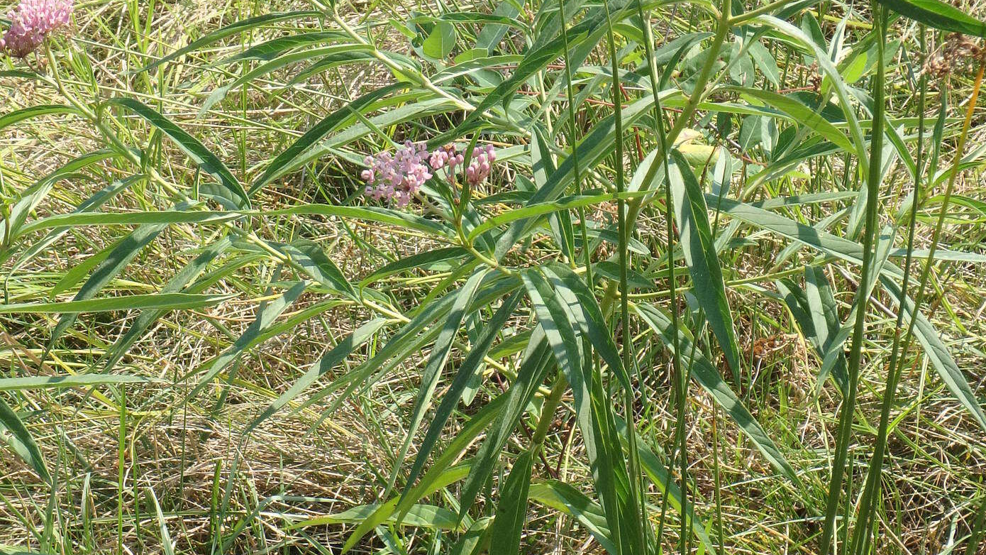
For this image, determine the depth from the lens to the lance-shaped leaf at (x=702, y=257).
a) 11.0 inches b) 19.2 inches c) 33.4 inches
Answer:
c)
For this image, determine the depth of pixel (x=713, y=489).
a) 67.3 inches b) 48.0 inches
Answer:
b)
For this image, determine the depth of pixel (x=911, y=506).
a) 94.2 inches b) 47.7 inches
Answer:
b)
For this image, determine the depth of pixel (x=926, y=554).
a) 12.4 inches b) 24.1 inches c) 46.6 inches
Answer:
c)
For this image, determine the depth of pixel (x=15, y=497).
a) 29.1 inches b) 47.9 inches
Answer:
b)
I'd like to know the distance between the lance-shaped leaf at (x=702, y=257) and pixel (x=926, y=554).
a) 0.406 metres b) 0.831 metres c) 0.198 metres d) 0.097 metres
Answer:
a)
